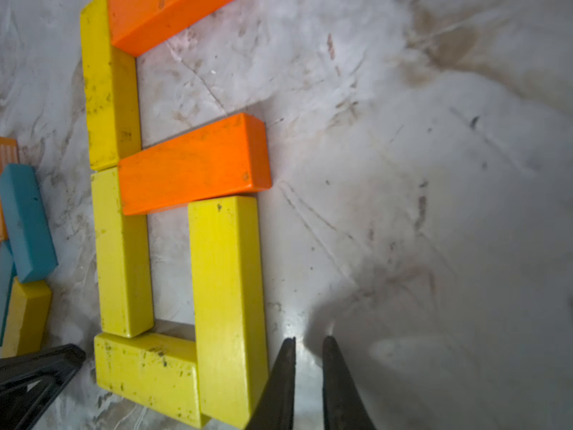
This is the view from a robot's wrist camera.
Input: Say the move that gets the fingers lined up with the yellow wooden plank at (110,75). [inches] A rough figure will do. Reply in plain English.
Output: The offset is 4 in left and 4 in up.
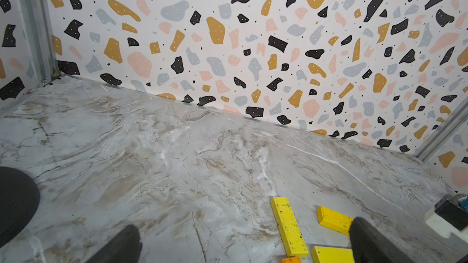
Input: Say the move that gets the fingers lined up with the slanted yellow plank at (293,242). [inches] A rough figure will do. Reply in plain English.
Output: The offset is 3 in right and 8 in down.
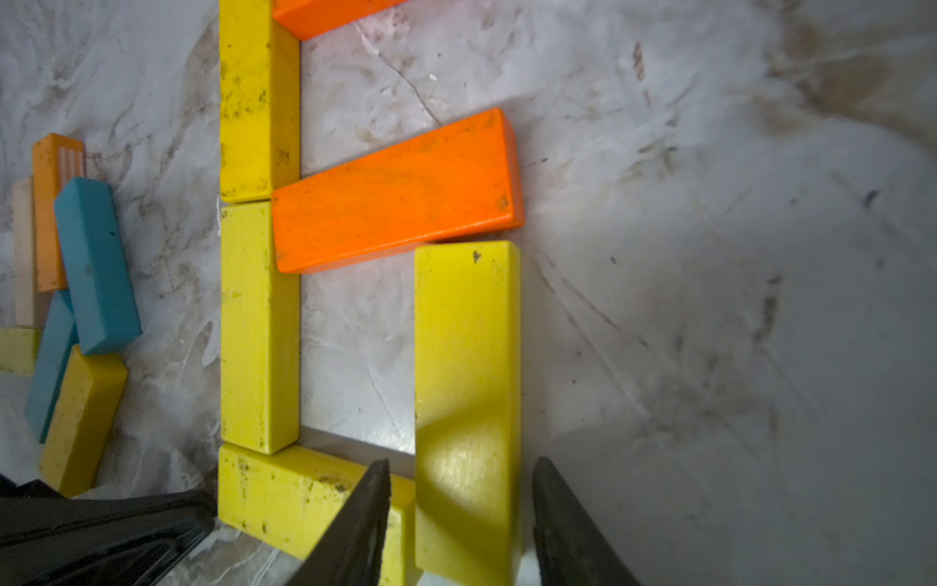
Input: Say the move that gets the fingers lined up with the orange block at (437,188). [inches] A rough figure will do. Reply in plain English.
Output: The offset is 0 in left and 3 in up.
